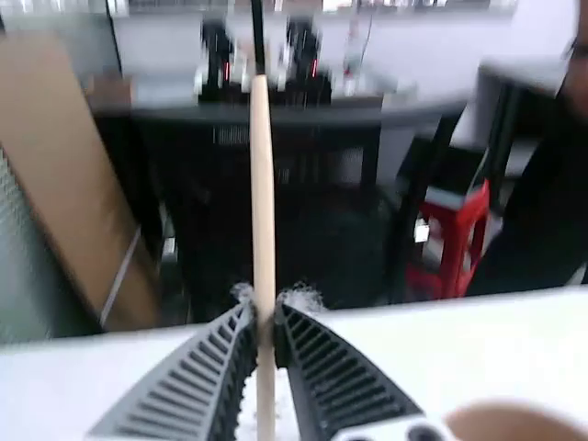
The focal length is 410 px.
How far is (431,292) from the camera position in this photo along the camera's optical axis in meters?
1.369

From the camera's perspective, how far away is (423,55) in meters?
2.171

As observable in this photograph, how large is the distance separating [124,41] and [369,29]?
115.8cm

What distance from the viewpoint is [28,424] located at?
35.1 cm

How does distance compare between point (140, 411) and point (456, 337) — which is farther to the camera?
point (456, 337)

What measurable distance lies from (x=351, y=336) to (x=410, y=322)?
6.1cm

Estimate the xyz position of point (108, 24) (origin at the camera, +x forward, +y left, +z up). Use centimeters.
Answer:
(173.9, 77.2, 82.5)

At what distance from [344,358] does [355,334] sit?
1.057ft

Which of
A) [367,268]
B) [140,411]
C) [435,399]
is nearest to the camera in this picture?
[140,411]

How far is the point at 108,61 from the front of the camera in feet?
5.616

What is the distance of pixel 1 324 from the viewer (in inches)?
28.70

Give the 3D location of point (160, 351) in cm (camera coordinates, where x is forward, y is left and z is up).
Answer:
(41.1, 13.2, -12.8)

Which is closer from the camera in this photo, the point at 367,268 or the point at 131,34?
the point at 367,268

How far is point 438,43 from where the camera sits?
2164mm

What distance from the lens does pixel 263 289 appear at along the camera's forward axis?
123 mm

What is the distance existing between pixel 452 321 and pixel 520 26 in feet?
7.740

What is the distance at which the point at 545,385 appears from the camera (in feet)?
1.134

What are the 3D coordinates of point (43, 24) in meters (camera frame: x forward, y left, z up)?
(1.180, 0.712, 0.563)

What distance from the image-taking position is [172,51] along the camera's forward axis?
195.4 cm

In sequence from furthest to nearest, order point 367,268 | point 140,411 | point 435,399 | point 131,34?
1. point 131,34
2. point 367,268
3. point 435,399
4. point 140,411

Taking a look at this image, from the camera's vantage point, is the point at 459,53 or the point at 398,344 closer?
the point at 398,344

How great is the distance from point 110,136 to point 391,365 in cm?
128.2

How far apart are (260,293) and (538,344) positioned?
0.359 meters
